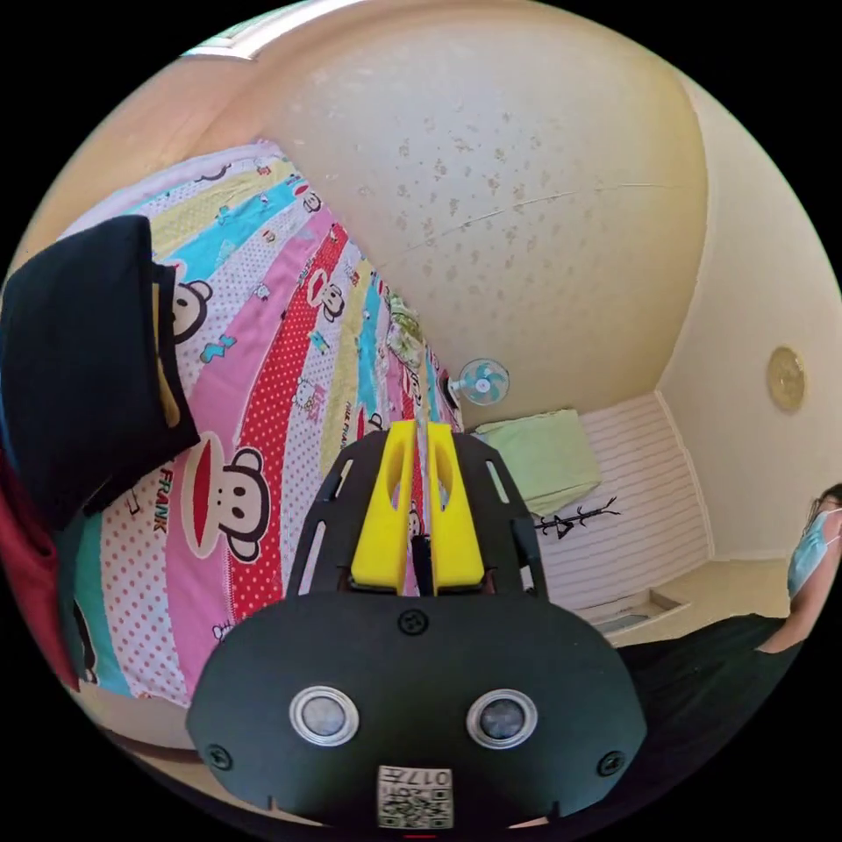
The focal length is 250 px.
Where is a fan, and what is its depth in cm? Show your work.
Location: (481, 381)
Opposite edges: (460, 373), (507, 391)
Size in the image = √((507 - 460)² + (391 - 373)²) = 50 px
Real size ≈ 32.8 cm
Depth = focal length · real size / size in the image = 250 · 32.8 / 50 = 164.0 cm
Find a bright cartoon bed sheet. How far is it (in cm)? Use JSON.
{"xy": [285, 360], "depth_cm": 48.2}
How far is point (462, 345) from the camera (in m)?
1.595
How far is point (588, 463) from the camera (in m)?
1.966
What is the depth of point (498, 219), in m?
0.885
